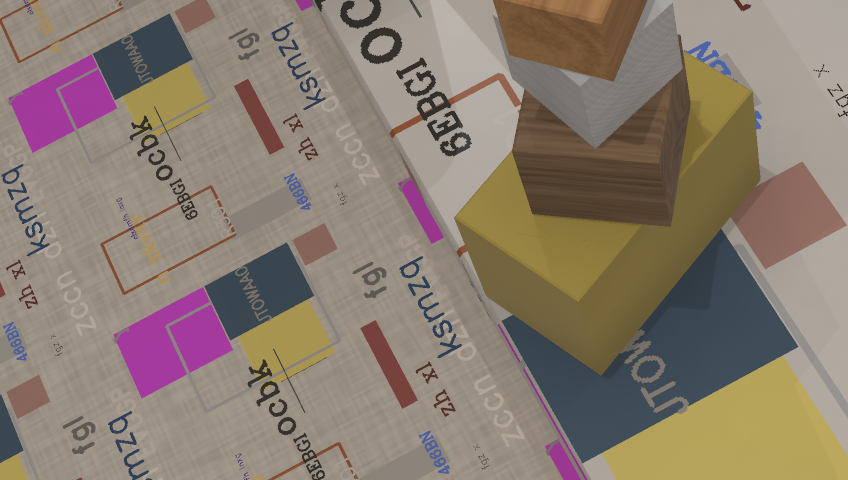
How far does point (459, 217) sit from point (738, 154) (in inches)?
4.46

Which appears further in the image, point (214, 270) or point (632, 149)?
point (214, 270)

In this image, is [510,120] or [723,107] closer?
[723,107]

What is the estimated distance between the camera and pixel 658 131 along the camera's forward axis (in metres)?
0.654

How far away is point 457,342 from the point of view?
4.790 feet

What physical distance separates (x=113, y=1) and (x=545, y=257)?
1.039m

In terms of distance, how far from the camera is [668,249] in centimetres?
73.4

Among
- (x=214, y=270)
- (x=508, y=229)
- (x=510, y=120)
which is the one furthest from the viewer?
(x=214, y=270)

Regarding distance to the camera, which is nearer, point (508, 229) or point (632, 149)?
point (632, 149)

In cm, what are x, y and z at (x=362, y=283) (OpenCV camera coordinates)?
(-4.8, 3.4, 149.8)

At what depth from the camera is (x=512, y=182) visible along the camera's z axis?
2.345 ft

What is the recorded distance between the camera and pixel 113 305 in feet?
5.031

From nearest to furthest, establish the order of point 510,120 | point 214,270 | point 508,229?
point 508,229, point 510,120, point 214,270

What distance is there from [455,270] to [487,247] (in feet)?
2.534

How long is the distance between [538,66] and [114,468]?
2.974ft

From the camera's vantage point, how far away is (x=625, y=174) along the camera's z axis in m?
0.662

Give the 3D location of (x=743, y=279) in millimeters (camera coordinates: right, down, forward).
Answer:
(126, 16, 759)

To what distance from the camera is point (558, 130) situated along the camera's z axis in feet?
2.170

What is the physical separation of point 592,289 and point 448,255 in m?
0.801

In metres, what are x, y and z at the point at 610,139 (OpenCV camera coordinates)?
(0.064, -0.034, 0.656)

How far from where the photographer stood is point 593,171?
66.5 cm

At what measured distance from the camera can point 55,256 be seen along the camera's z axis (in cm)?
156.4

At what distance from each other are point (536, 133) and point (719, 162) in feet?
0.318
